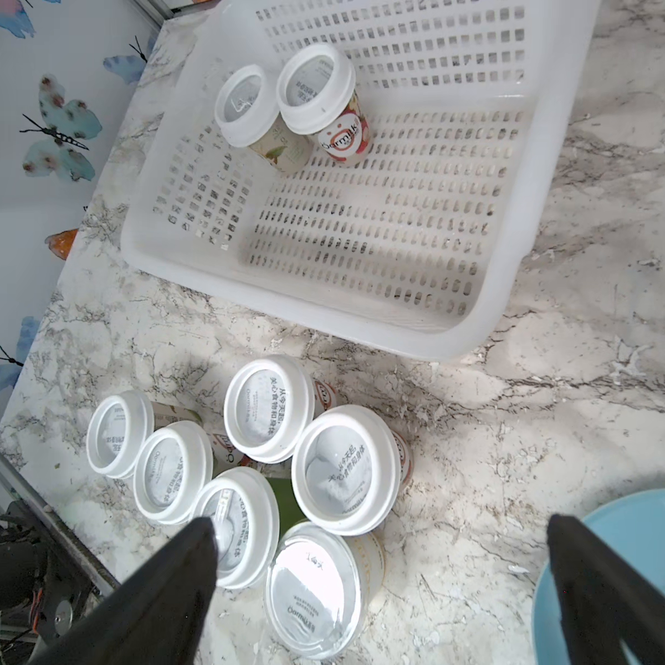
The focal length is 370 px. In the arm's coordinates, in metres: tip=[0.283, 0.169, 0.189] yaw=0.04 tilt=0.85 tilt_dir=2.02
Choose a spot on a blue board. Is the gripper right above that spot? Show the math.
Blue board: pixel (660, 527)
Spot straight below the gripper: (488, 486)
Offset right in the image ≈ 0.094 m
Offset up in the image ≈ -0.017 m
Image right, in the arm's axes = (cos(yaw), sin(yaw)) = (cos(0.04), sin(0.04)) = (0.999, 0.040)
Image up, in the arm's axes = (-sin(yaw), cos(yaw)) = (-0.040, 0.999)
Move = offset right × image right + offset up × image up = 0.094 × (0.999, 0.040) + (-0.017) × (-0.040, 0.999) = (0.095, -0.013) m
Target = tip + move = (0.283, 0.169) + (0.095, -0.013) = (0.378, 0.156) m
Distance to move = √(0.095² + (-0.013)²) = 0.096 m
Lined up (within 0.02 m)? 0.096 ≥ 0.02, so no
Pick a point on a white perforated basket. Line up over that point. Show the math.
White perforated basket: pixel (379, 252)
Spot straight below the gripper: (488, 486)
Offset right in the image ≈ -0.080 m
Offset up in the image ≈ 0.182 m
Image right, in the arm's axes = (cos(yaw), sin(yaw)) = (cos(0.04), sin(0.04)) = (0.999, 0.040)
Image up, in the arm's axes = (-sin(yaw), cos(yaw)) = (-0.040, 0.999)
Move = offset right × image right + offset up × image up = -0.080 × (0.999, 0.040) + 0.182 × (-0.040, 0.999) = (-0.087, 0.179) m
Target = tip + move = (0.283, 0.169) + (-0.087, 0.179) = (0.196, 0.348) m
Distance to move = √((-0.087)² + 0.179²) = 0.199 m
Lined up before the move (within 0.02 m)? 0.199 ≥ 0.02, so no
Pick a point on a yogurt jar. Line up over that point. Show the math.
Yogurt jar: pixel (316, 79)
Spot straight below the gripper: (488, 486)
Offset right in the image ≈ -0.104 m
Offset up in the image ≈ 0.303 m
Image right, in the arm's axes = (cos(yaw), sin(yaw)) = (cos(0.04), sin(0.04)) = (0.999, 0.040)
Image up, in the arm's axes = (-sin(yaw), cos(yaw)) = (-0.040, 0.999)
Move = offset right × image right + offset up × image up = -0.104 × (0.999, 0.040) + 0.303 × (-0.040, 0.999) = (-0.116, 0.299) m
Target = tip + move = (0.283, 0.169) + (-0.116, 0.299) = (0.167, 0.468) m
Distance to move = √((-0.116)² + 0.299²) = 0.321 m
Lined up before the move (within 0.02 m)? 0.321 ≥ 0.02, so no
